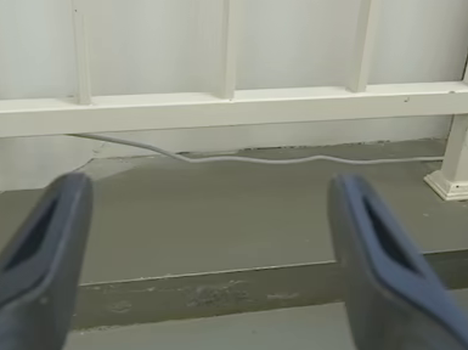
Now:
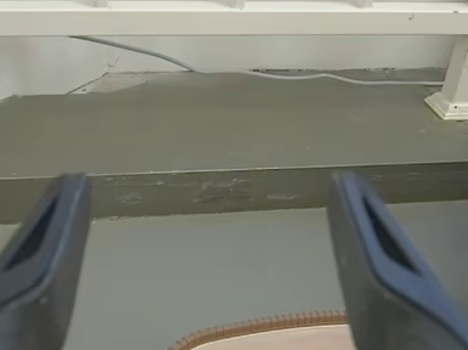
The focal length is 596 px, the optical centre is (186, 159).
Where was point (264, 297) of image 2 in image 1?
out of view
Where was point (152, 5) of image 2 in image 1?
[137, 99]
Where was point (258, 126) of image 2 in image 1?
[253, 217]
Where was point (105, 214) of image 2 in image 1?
[93, 324]
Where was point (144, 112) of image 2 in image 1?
[132, 205]
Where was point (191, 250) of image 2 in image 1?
out of view
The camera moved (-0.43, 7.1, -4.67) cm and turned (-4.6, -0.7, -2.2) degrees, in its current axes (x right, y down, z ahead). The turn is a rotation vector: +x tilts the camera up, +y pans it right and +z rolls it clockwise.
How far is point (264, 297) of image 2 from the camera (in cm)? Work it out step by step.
In image 1: out of view, so can't triangulate
Depth by eye ~ 73.8 cm
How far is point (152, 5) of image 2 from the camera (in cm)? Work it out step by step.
In image 1: (137, 99)
Lens distortion: small
With the camera's turn undone = (137, 99) rotated by (4.6, 0.7, 2.2) degrees = (147, 49)
Parallax in y = 49 - 5 = 44 px
Pixels from centre = 49 - 159 = -110 px
Depth = (focal length * move down - pixels from centre * move ahead) / parallax = (596 * 7.1 - (-110) * (-4.67)) / 44 = (4231.6 - 513.7) / 44 = 3717.9 / 44 = 84.5 cm
